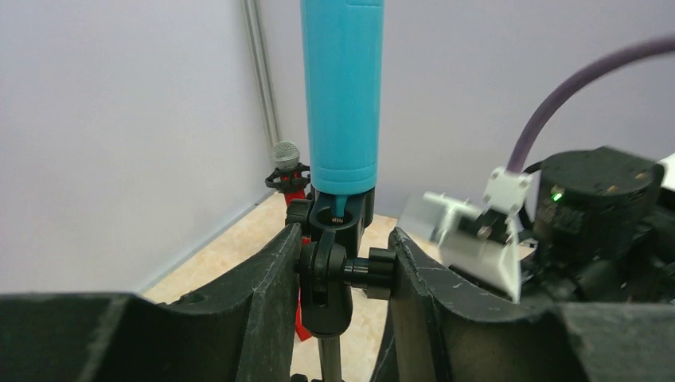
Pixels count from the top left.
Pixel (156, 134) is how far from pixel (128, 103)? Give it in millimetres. Best guess: 73 millimetres.
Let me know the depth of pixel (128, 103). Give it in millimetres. 593 millimetres from the camera.
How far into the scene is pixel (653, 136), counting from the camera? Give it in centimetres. It's about 55.1 centimetres away.
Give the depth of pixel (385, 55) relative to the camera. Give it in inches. It's roughly 27.4 inches from the lens.
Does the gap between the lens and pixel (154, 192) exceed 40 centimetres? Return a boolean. true
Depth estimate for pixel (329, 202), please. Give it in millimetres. It's 155 millimetres away.
